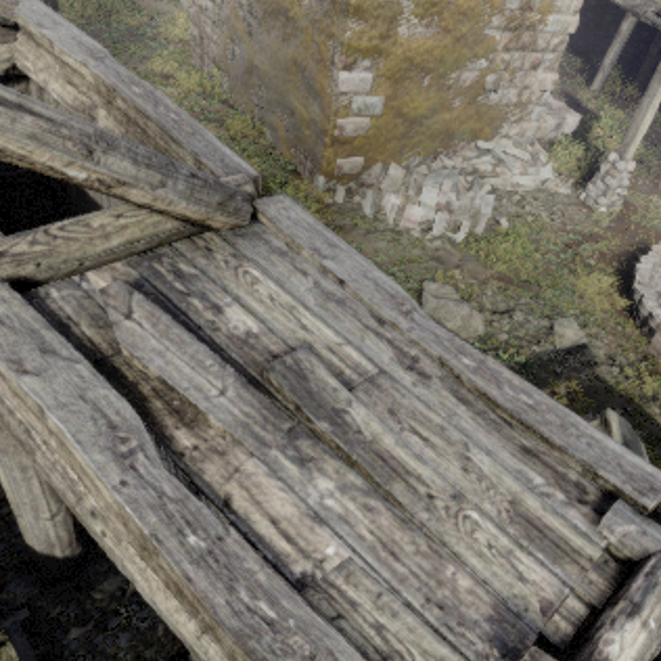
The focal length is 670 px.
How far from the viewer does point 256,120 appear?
15.4 meters

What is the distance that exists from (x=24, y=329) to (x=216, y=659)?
2.50 m

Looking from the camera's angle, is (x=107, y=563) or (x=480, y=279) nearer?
(x=107, y=563)

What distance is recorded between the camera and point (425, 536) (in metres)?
4.10

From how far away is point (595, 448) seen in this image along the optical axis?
4626 mm

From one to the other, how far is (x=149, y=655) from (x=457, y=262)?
27.0 feet

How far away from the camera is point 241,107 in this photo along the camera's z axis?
15864 millimetres

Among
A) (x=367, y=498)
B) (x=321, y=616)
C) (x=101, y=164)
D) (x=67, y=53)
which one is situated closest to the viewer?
(x=321, y=616)

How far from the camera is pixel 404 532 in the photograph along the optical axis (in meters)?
4.11

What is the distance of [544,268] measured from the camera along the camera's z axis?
12870mm

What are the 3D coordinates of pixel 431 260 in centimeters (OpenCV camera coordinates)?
(196, -131, 1257)

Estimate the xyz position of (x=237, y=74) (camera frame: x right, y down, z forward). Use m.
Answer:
(-1.86, -5.54, 15.56)

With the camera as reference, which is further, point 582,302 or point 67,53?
point 582,302

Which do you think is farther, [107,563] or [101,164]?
[107,563]

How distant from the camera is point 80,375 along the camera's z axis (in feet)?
15.1

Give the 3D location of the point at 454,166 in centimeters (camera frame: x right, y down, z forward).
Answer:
(289, -372, 1515)

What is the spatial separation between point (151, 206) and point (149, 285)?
605 millimetres

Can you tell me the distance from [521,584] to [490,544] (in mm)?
311

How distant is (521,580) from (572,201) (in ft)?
42.5

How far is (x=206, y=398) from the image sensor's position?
4620mm

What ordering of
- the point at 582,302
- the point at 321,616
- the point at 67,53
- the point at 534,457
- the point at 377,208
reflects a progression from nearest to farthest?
the point at 321,616 < the point at 534,457 < the point at 67,53 < the point at 582,302 < the point at 377,208

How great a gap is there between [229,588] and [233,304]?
245 cm

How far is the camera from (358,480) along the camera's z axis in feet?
14.4
